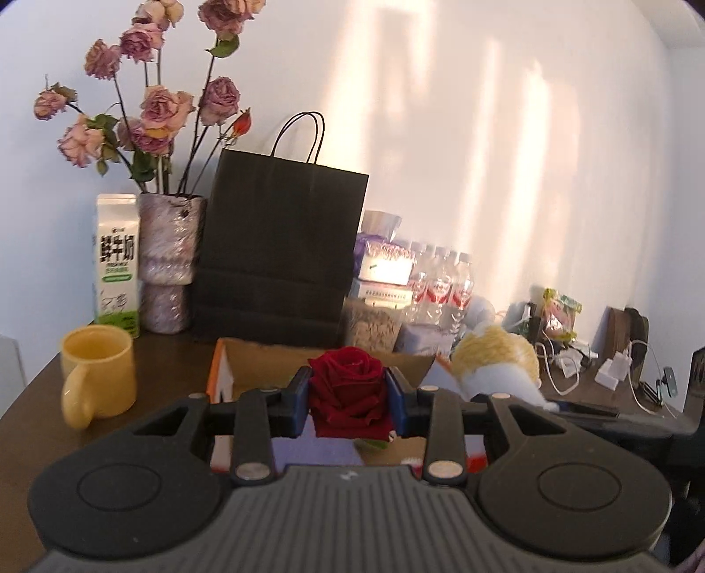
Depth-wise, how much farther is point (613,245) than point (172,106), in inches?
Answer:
23.1 inches
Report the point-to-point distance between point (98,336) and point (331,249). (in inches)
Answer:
15.3 inches
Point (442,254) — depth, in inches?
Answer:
28.6 inches
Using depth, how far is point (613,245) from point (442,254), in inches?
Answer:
31.6 inches
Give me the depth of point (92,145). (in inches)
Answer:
12.6 inches
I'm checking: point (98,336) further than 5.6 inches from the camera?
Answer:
Yes
